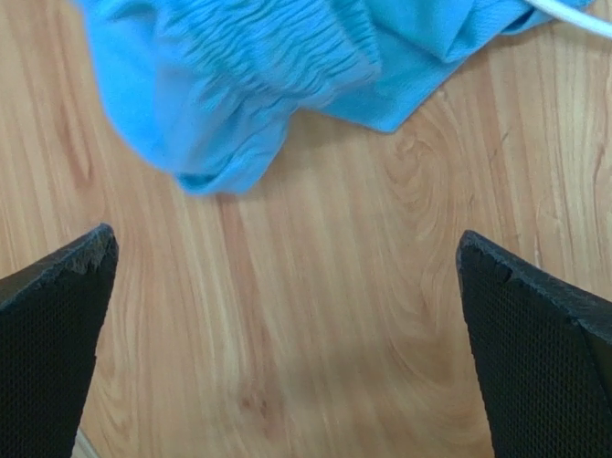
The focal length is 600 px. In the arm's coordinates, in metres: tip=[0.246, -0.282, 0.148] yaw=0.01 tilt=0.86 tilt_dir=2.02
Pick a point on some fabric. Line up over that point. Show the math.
Fabric: at (279, 0)
Where the gripper would land: (421, 184)
Gap right in the image ~ -0.024 m
Gap up in the image ~ 0.069 m
Image right, in the arm's axes = (cos(yaw), sin(yaw)) = (cos(0.01), sin(0.01)) = (1.000, 0.010)
Image up, in the arm's axes = (-sin(yaw), cos(yaw)) = (-0.010, 1.000)
Move = gap right * image right + gap up * image up = -0.024 * (1.000, 0.010) + 0.069 * (-0.010, 1.000) = (-0.025, 0.069) m
Goal = tip + move = (0.246, -0.282) + (-0.025, 0.069) = (0.221, -0.213) m
Length of the move = sqrt((-0.025)**2 + 0.069**2) = 0.073 m
Already lined up (within 0.02 m)? 0.073 >= 0.02, so no
